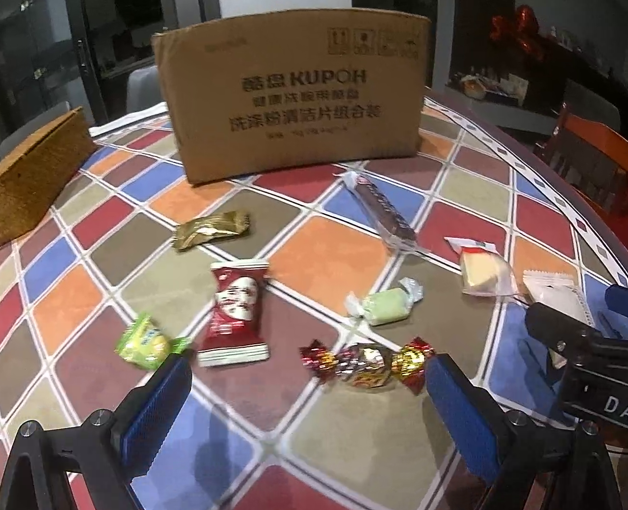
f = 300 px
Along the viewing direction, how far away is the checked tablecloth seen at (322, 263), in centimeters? 19.0 cm
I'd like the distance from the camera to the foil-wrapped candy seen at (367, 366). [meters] 0.124 m
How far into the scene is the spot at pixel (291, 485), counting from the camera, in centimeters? 9.9 cm
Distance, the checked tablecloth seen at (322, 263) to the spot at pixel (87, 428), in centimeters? 15.8 cm
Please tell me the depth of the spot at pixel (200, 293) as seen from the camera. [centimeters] 17.6 cm
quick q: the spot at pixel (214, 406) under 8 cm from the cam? No
